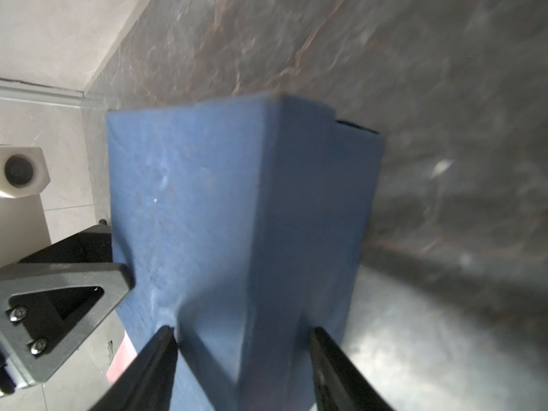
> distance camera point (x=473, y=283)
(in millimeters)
94 mm
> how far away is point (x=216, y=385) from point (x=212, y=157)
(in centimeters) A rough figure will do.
7 cm
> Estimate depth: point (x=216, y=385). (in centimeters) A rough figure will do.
7 cm
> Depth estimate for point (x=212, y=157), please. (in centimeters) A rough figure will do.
7 cm
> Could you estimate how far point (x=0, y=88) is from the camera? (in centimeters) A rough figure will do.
45 cm
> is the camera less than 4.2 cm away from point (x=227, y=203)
no
